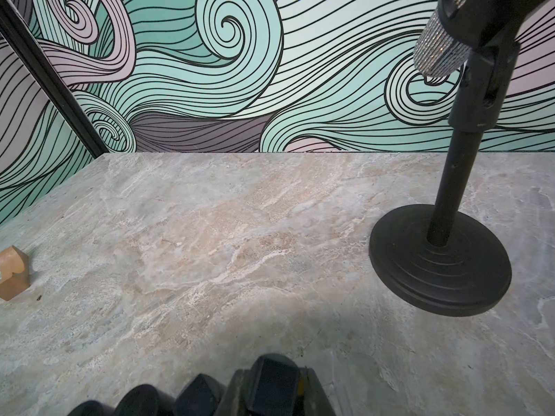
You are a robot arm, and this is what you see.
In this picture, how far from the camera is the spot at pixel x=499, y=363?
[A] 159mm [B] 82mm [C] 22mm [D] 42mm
A
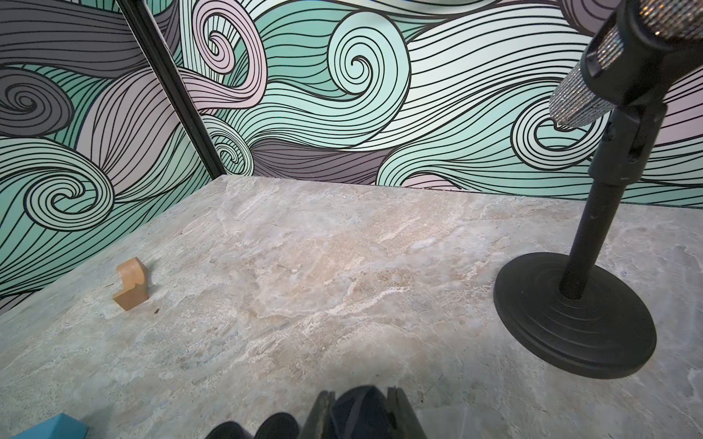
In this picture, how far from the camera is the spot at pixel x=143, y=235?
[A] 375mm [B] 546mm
A
